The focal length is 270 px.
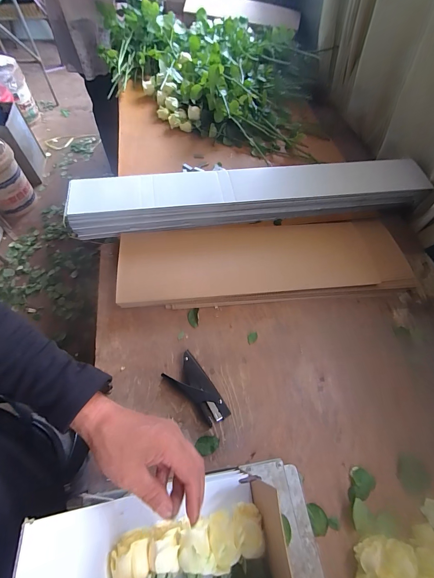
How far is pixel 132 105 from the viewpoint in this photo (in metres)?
1.068

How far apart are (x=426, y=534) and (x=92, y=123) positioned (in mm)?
2863

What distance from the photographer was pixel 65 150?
1.929 meters

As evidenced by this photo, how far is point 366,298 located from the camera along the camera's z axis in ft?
2.286

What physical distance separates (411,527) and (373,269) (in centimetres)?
52.8

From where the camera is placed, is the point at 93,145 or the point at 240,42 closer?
the point at 240,42

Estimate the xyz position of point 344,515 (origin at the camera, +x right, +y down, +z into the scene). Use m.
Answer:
(0.223, 0.396, 0.471)

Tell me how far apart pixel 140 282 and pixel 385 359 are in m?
0.603

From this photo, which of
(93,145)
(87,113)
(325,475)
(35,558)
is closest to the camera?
(35,558)

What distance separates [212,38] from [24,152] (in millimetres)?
1210

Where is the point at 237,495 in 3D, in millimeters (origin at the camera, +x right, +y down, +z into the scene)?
(27, 283, 370)

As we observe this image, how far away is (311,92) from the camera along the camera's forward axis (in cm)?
117.0

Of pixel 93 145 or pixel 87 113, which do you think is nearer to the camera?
pixel 93 145

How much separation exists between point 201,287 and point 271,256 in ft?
0.655

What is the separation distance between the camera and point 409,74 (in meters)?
0.808

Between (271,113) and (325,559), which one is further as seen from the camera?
(271,113)

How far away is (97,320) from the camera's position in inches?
24.46

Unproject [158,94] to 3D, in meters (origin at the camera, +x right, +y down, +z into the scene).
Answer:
(-0.220, -0.737, 1.020)

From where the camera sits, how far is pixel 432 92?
0.801 metres

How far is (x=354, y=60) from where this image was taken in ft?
3.345

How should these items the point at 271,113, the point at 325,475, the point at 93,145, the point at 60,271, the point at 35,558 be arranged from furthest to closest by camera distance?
the point at 93,145
the point at 60,271
the point at 271,113
the point at 325,475
the point at 35,558

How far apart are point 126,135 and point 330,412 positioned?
109.5 cm

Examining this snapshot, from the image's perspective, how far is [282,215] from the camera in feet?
2.592
